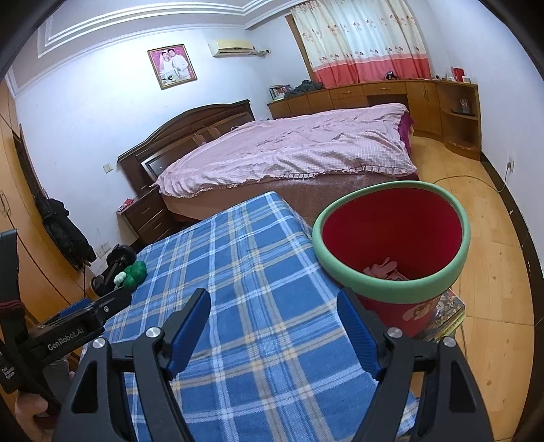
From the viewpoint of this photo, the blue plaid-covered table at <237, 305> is 27.7 cm away.
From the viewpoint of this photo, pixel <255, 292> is 28.6 cm away.
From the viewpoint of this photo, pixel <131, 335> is 28.5 cm away.
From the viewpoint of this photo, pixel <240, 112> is 269.3 cm away.
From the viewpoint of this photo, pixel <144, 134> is 178.0 cm away.
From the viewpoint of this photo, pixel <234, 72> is 248.8 cm away.
